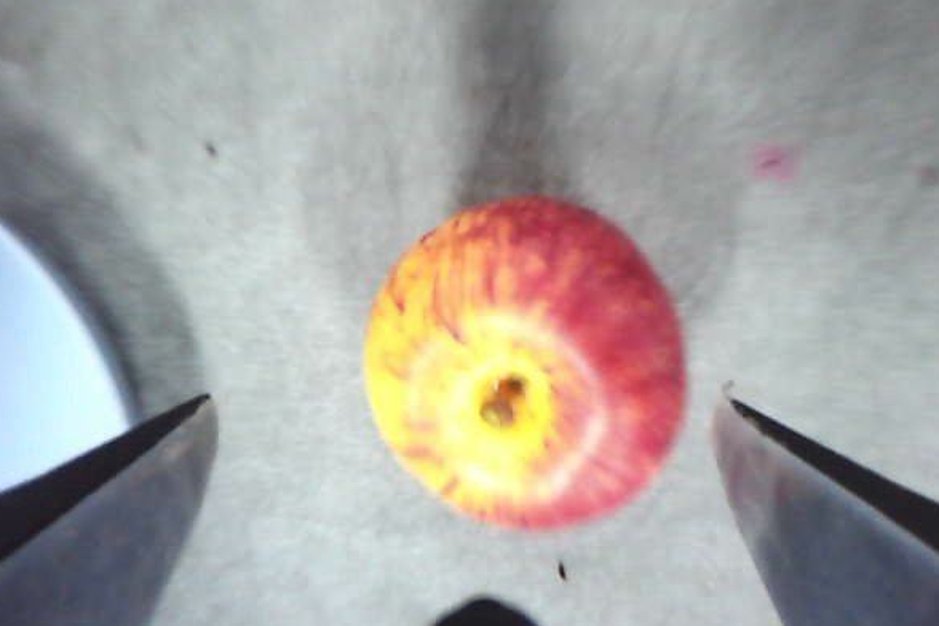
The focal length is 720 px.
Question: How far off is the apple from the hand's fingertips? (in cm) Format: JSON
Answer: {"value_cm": 1.9}

